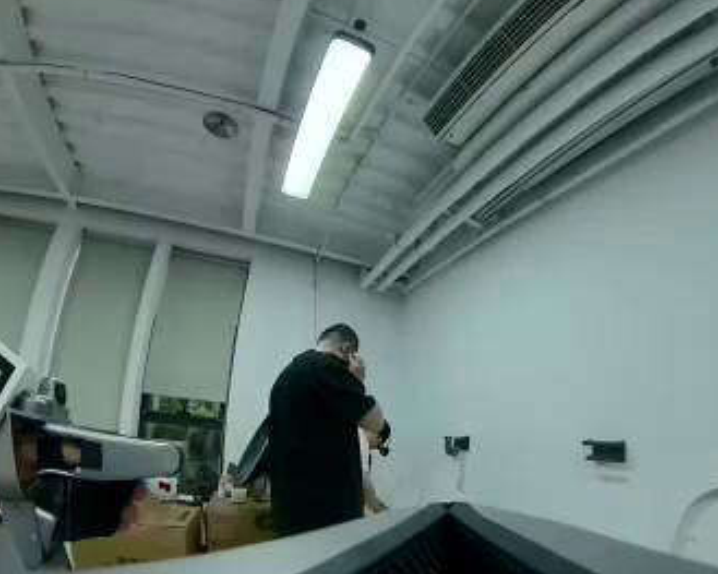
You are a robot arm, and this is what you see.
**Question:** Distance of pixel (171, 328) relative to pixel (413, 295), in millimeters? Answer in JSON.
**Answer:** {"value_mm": 2312}

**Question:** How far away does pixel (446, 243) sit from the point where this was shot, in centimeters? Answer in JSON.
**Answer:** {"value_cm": 285}

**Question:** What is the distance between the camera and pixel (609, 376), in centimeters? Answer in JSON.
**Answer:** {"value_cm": 112}

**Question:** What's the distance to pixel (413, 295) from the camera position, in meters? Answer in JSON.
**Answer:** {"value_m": 3.36}

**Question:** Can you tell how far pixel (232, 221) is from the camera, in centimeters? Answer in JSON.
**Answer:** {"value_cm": 318}

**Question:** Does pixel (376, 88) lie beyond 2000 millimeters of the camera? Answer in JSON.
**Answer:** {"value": false}

